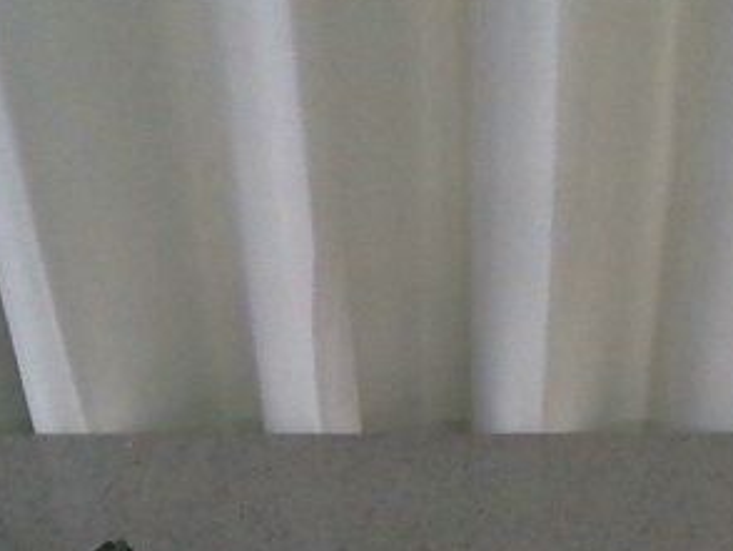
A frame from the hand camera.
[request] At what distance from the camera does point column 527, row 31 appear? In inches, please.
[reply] 21 in
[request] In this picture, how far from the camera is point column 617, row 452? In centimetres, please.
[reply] 61 cm
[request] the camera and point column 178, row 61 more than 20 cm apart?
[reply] yep
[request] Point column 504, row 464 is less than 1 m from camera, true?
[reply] yep
